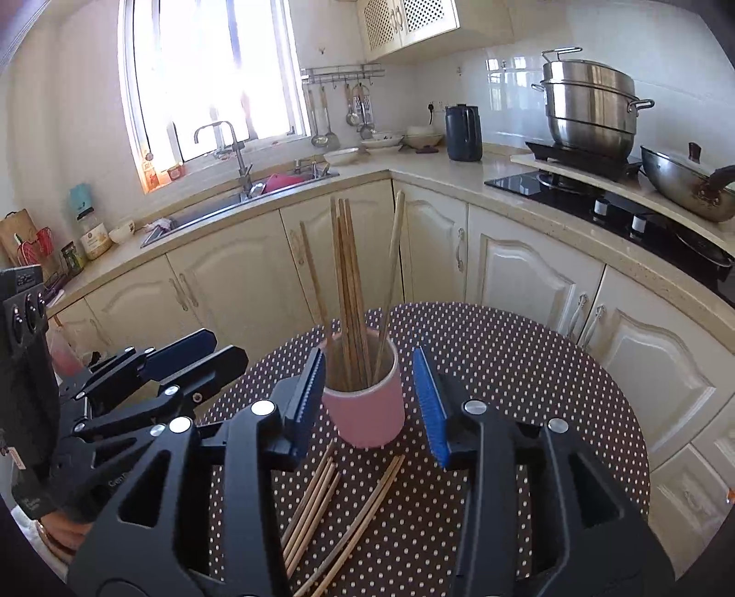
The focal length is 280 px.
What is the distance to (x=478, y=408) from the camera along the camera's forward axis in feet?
0.261

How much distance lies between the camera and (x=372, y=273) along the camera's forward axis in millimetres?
1191

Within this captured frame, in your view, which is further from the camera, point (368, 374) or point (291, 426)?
point (368, 374)

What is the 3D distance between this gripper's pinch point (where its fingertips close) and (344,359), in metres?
0.152

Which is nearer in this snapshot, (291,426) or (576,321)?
(291,426)

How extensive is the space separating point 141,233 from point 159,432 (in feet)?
4.435

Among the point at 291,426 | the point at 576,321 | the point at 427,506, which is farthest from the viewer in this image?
the point at 576,321

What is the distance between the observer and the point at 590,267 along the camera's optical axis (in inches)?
16.92

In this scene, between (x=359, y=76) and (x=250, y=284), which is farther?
(x=359, y=76)

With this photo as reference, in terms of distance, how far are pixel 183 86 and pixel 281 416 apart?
1.688 m

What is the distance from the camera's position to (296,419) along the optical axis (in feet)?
0.247

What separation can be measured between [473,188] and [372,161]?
62.5cm

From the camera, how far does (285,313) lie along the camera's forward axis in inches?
42.56

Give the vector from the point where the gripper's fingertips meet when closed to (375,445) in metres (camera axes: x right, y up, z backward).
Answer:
(0.005, -0.139, -0.142)

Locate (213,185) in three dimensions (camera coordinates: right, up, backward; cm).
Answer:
(-79.1, 49.5, -122.0)

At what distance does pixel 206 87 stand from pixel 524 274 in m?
1.652

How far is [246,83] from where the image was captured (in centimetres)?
112.9

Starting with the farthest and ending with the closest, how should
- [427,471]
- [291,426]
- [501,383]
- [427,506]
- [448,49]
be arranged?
[448,49]
[501,383]
[427,471]
[427,506]
[291,426]

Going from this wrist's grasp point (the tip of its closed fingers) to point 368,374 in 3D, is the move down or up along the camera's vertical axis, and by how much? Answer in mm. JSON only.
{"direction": "down", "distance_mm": 54}

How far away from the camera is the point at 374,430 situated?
25.2cm

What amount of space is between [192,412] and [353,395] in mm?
133

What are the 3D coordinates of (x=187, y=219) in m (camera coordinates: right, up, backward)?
(-0.874, 0.305, -1.136)

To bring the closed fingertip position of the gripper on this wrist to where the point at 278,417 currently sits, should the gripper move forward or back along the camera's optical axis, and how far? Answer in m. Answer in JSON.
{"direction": "back", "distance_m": 0.054}

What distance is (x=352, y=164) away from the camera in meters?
1.176

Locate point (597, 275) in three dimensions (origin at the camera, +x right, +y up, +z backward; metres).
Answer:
(0.443, 0.015, -0.417)

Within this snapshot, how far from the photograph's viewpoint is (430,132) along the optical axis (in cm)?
135.9

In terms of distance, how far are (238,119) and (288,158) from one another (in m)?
0.379
